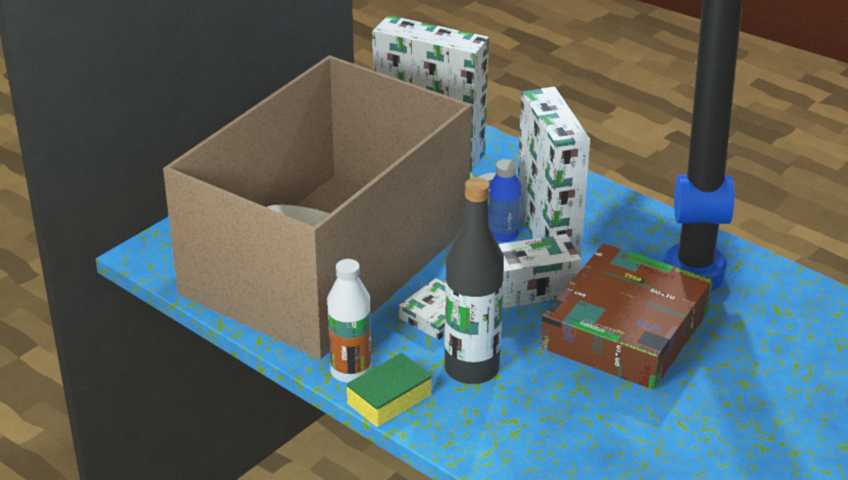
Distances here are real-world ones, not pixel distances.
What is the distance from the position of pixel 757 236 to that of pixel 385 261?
1.743 metres

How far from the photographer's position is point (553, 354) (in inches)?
83.85

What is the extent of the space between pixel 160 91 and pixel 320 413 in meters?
0.965

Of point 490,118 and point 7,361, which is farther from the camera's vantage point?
point 490,118

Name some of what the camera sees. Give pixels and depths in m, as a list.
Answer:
- sponge [389, 389]: 2.015 m
- box [538, 269]: 2.185 m

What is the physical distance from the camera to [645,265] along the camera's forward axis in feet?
7.207

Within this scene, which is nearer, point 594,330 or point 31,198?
point 594,330

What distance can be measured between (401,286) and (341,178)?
0.298 meters

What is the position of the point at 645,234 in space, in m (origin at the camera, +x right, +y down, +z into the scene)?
(0.340, -0.008, 2.360)

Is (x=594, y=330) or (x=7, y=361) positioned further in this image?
(x=7, y=361)

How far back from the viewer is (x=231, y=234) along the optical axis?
2.092m

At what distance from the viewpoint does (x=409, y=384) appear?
202.3 cm

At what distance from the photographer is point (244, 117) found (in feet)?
7.272

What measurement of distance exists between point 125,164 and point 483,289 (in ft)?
2.426

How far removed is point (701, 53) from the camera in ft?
6.849

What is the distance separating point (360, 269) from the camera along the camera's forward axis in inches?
83.76

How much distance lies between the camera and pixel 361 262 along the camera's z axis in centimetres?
212.3

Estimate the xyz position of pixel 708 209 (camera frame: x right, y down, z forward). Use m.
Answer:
(0.400, -0.043, 2.162)
